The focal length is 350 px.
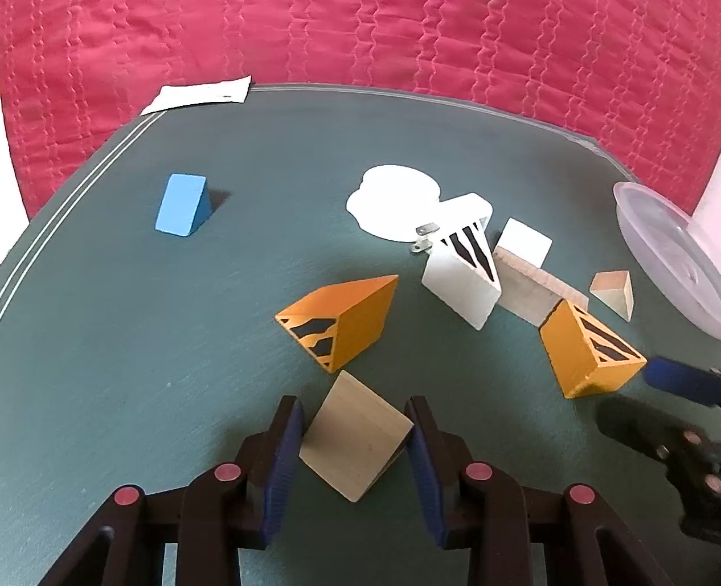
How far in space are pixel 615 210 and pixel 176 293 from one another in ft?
1.385

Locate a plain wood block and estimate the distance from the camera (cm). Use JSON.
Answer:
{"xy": [355, 441], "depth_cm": 10.4}

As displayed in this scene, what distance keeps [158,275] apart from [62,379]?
3.06 inches

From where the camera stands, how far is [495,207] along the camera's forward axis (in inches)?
10.16

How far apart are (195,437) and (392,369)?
87 millimetres

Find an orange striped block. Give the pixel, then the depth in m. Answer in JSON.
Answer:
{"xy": [340, 321], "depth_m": 0.117}

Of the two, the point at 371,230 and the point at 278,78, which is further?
the point at 278,78

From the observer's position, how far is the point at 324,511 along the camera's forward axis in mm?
103

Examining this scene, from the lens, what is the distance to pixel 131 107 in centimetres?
43.2

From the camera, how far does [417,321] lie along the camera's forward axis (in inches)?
6.61

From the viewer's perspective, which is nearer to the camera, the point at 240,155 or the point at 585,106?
the point at 240,155

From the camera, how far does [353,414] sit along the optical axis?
4.15 inches

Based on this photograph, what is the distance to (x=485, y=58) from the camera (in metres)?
0.449

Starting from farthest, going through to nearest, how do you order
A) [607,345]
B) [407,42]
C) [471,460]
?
[407,42] → [607,345] → [471,460]

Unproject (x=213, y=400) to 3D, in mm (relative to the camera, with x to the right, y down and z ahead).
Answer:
(-59, 43, 127)

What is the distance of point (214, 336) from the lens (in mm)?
148

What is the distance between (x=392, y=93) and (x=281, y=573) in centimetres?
54.7

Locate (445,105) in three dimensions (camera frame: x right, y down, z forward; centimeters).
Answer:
(12.6, -28.0, 45.6)

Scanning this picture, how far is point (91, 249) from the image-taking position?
178 millimetres
